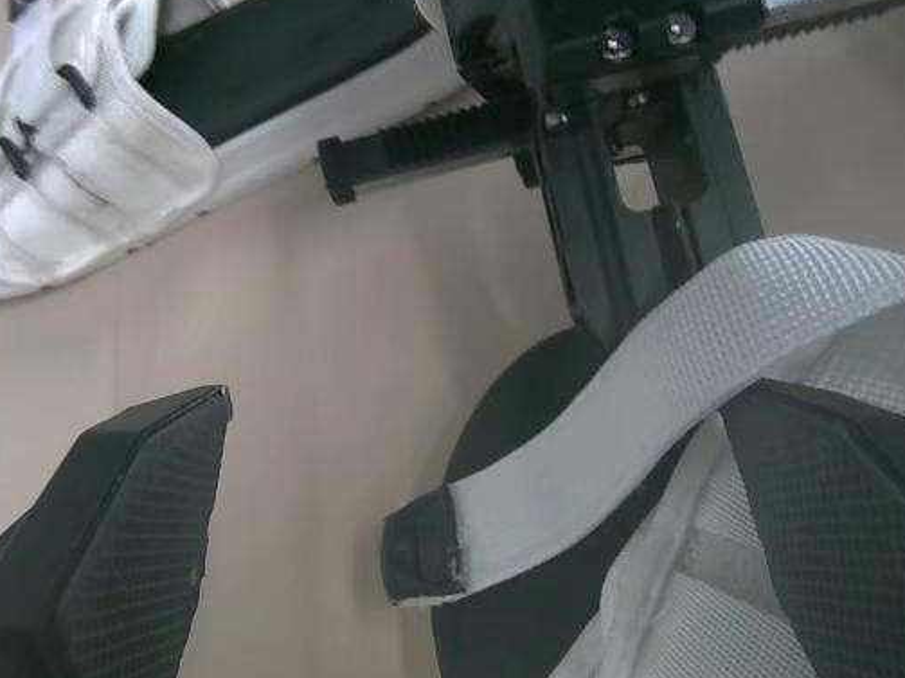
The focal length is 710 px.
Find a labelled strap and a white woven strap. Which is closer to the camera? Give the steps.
Labelled strap: pixel (770, 301), depth ≈ 9.3 cm
White woven strap: pixel (80, 166), depth ≈ 24.0 cm
Compare the depths: 9.3 < 24.0
Answer: labelled strap
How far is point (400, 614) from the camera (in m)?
0.164
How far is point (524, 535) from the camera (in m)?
0.124
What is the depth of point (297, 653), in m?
0.170
